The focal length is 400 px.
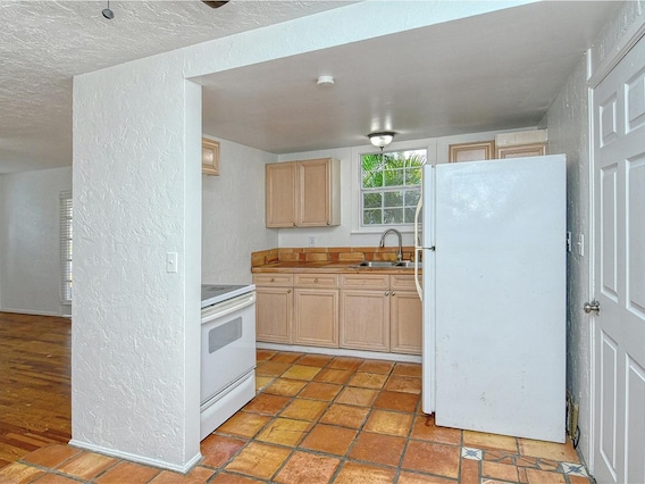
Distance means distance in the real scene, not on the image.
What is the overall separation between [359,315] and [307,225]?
1171mm

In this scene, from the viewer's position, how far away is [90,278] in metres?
2.34

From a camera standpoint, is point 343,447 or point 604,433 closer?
point 604,433

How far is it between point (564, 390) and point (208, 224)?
9.77ft

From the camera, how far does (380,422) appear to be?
2.54 m

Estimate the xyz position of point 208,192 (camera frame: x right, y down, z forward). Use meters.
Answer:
(-1.05, -0.46, 3.66)

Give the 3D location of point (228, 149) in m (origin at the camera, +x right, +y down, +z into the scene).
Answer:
(-0.92, -0.91, 3.91)

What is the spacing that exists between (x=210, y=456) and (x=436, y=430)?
52.9 inches

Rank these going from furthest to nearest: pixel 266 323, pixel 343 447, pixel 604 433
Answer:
pixel 266 323 > pixel 343 447 > pixel 604 433

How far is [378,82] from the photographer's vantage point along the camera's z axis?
92.0 inches

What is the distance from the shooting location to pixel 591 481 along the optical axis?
1915mm

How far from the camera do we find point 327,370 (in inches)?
138

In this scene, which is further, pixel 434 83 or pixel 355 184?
pixel 355 184

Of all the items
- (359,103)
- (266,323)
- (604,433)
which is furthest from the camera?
(266,323)

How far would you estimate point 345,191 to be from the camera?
4.53 metres

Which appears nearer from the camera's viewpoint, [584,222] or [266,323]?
[584,222]

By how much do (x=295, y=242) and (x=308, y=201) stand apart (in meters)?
0.64

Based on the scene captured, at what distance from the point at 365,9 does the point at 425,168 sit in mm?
1035

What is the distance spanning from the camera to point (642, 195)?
139 centimetres

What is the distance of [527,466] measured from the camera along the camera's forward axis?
6.70 ft

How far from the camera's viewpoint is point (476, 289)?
2.37 m

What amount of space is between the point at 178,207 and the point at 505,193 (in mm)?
1841

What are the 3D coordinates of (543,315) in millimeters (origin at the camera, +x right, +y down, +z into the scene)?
(1259, 417, 2258)
